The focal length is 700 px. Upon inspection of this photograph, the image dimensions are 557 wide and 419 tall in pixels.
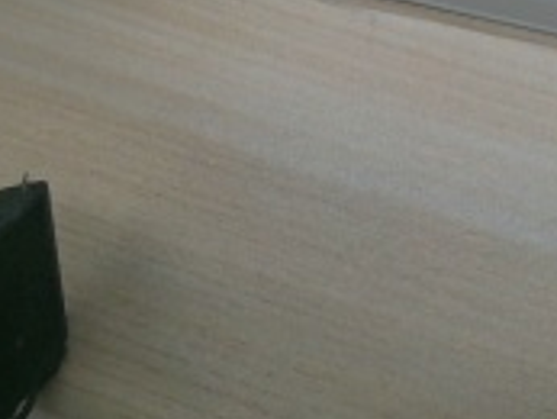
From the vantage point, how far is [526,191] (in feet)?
0.343

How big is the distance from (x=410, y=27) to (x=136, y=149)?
0.051m

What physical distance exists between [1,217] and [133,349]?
0.108ft

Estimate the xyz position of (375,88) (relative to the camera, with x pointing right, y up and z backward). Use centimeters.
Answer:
(1.6, 2.0, -11.4)

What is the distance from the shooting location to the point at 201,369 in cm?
9.8

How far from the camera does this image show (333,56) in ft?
0.384

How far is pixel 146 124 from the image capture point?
0.114m

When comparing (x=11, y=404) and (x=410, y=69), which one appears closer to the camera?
(x=11, y=404)

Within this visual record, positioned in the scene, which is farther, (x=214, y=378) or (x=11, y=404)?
(x=214, y=378)

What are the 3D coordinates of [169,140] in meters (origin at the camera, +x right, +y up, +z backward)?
(-0.017, 0.011, -0.112)

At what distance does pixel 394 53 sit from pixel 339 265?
3.9cm

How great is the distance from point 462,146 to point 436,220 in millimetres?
14

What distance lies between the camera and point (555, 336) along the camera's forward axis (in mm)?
96

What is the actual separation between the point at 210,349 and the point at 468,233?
0.041 meters

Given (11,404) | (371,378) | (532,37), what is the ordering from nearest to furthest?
(11,404), (371,378), (532,37)

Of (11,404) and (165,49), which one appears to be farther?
(165,49)

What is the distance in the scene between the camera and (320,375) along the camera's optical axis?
3.78 inches

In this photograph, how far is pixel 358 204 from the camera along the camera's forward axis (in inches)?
4.16

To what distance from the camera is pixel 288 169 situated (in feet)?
0.357

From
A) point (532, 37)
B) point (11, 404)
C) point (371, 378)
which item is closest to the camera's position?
point (11, 404)

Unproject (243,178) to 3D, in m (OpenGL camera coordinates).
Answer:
(-0.005, 0.005, -0.109)

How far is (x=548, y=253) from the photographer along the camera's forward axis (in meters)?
0.101
